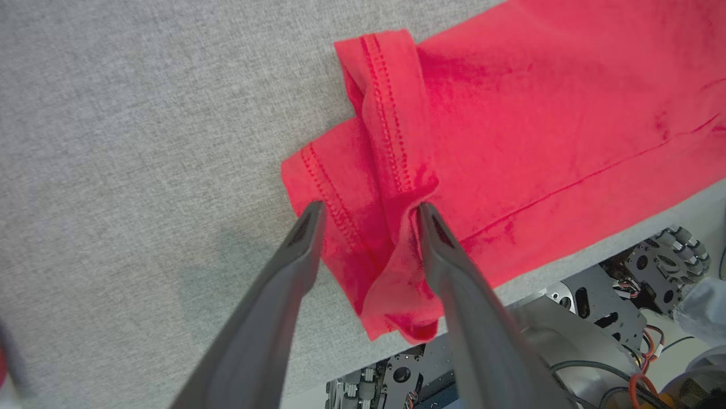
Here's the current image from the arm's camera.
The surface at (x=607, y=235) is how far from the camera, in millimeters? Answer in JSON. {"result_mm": 165}
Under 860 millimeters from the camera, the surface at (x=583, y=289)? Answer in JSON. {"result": true}
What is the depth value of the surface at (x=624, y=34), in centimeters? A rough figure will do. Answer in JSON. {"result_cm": 14}
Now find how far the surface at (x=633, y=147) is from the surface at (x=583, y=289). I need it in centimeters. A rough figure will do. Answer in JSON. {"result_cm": 33}
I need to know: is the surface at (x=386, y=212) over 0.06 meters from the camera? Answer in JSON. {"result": true}
